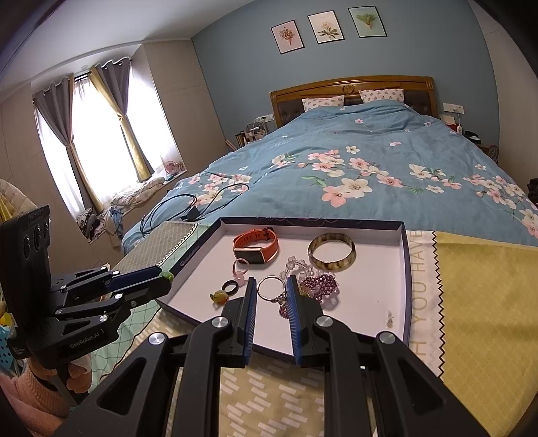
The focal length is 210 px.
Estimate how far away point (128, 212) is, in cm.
175.1
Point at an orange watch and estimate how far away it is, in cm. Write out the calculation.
Location: (256, 255)
Edge pixels: (233, 250), (278, 243)
Size in pixels = sqrt((278 - 233)**2 + (250 - 243)**2) = 46 px
Physical size ~ 6.2 cm
Depth = focal length * physical size / size in pixels = 210 * 6.2 / 46 = 28.3 cm
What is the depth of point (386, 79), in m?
1.310
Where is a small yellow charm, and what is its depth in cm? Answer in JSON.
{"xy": [219, 298], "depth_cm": 23.5}
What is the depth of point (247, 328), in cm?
7.9
